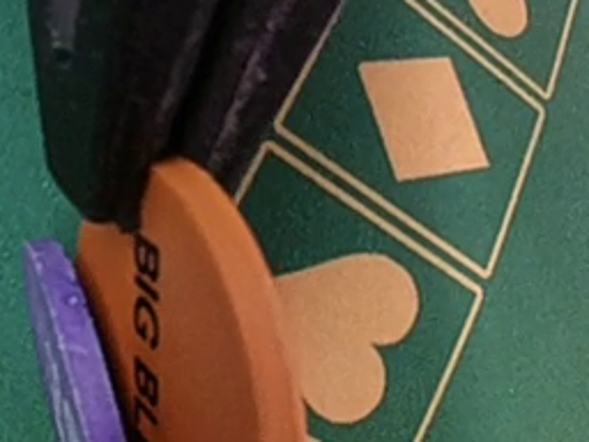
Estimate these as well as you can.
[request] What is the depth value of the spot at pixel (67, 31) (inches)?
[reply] 2.8 in from the camera.
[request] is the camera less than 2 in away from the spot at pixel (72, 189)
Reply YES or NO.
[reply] NO.
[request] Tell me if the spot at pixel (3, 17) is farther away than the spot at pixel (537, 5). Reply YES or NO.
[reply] NO.
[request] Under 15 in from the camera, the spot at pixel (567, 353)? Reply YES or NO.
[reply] YES.
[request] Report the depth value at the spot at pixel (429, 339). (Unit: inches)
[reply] The depth is 5.8 in.
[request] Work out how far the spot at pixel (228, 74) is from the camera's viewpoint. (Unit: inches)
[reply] The depth is 2.7 in.
